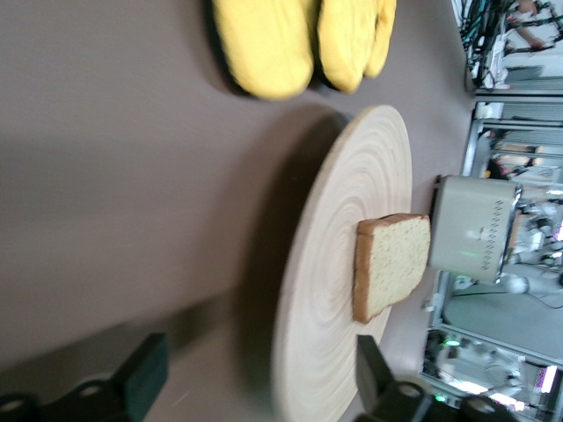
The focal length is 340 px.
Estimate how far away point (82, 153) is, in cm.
12.7
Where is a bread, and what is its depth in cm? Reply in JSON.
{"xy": [393, 242], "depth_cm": 35.1}
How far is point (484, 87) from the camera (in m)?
1.292
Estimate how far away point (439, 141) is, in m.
0.815
